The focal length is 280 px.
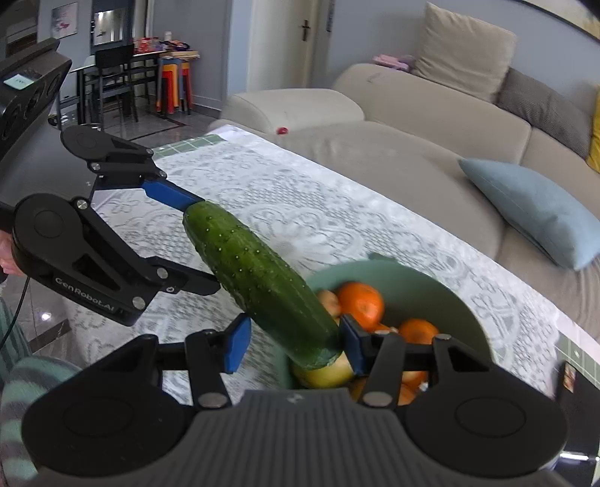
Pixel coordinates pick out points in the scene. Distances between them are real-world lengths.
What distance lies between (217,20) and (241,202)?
7.943 feet

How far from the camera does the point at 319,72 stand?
2.557 metres

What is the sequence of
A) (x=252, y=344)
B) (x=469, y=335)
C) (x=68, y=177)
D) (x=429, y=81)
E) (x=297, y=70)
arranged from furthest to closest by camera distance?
(x=297, y=70), (x=429, y=81), (x=252, y=344), (x=469, y=335), (x=68, y=177)

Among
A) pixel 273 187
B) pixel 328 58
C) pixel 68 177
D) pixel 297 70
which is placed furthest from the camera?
pixel 297 70

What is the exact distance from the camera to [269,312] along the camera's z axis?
5.21 inches

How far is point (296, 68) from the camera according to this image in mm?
2553

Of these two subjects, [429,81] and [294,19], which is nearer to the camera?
[429,81]

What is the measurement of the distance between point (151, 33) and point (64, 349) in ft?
13.486

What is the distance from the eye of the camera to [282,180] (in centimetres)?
56.6

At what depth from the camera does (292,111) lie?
93.8 centimetres

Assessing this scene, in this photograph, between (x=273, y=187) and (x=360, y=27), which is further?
(x=360, y=27)

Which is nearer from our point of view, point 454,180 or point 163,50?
point 454,180

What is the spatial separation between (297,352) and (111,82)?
3630 millimetres

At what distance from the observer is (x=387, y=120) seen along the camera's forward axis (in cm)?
114.4

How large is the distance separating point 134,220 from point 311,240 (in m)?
0.300

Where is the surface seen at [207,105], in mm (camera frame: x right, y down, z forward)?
(-859, -1432, 2369)

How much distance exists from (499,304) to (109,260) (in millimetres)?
482

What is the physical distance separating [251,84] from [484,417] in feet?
9.175

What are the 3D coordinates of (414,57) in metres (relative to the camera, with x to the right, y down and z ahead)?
(0.584, -0.961, 1.047)

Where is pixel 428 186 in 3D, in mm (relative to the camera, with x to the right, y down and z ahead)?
(324, -161, 622)

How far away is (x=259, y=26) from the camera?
192.5cm

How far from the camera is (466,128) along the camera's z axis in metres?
0.932

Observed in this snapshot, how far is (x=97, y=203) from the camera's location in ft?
1.448
